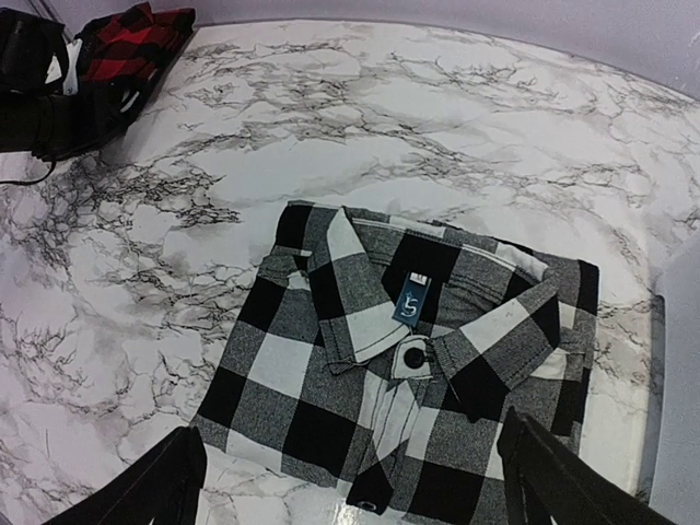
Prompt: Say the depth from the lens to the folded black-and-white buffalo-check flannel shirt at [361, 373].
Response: 22.3 cm, roughly.

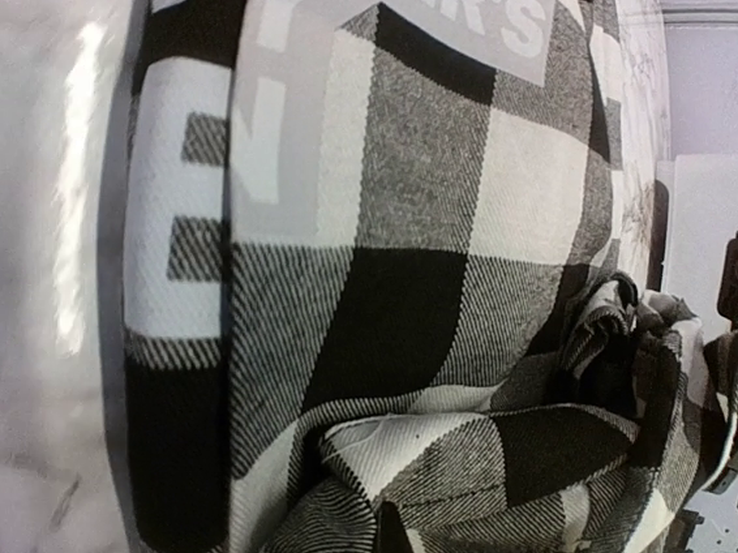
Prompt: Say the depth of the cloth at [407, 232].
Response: 8.4 cm, roughly.

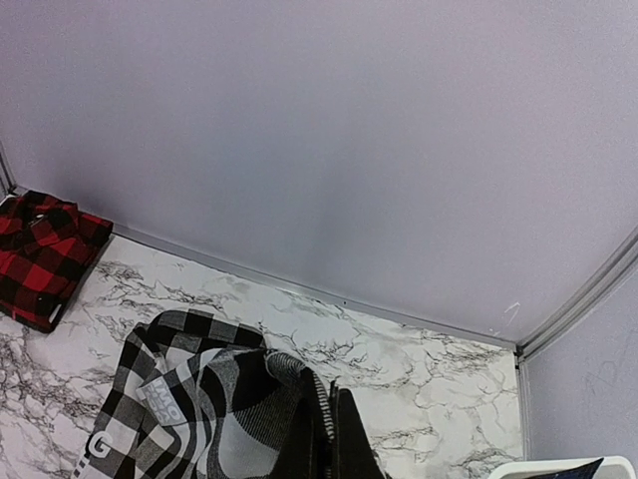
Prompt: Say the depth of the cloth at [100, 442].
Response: 30.3 cm, roughly.

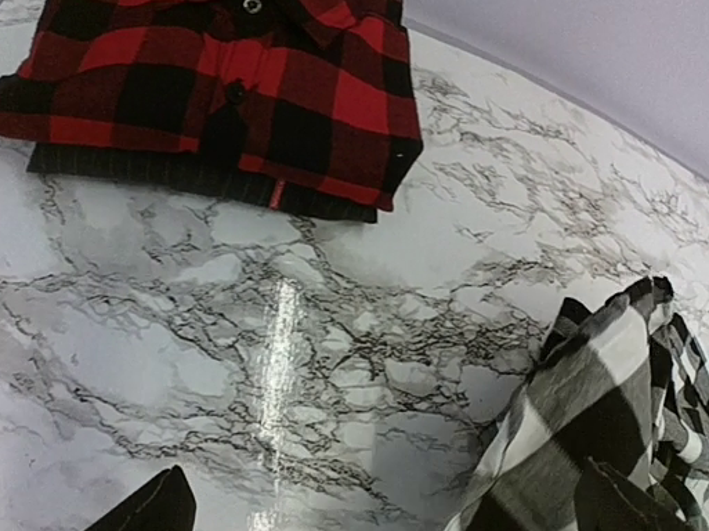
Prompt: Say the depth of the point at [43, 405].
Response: 21.8 cm, roughly.

